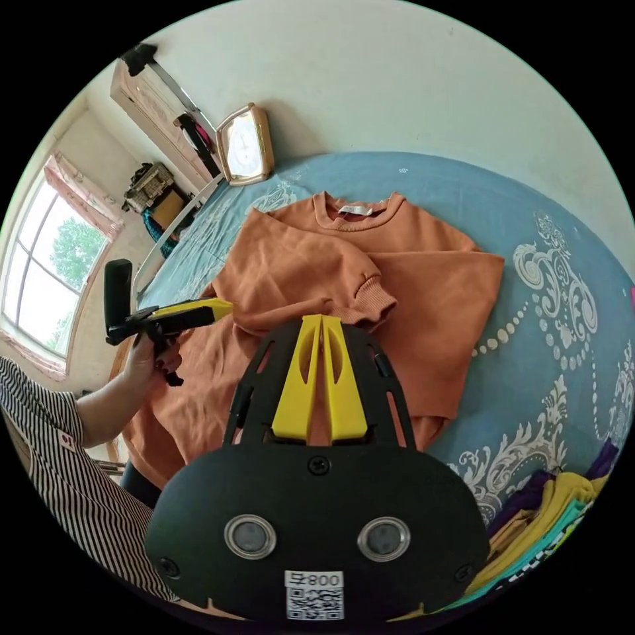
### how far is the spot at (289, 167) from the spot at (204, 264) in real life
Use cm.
Looks like 48.2cm.

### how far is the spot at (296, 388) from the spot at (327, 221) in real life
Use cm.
Looks like 35.5cm.

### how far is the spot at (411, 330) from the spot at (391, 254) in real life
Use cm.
Looks like 11.2cm.

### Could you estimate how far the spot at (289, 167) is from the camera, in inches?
22.1in.

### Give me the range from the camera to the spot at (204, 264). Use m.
I'd say 0.504m.

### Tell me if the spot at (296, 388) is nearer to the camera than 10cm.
yes

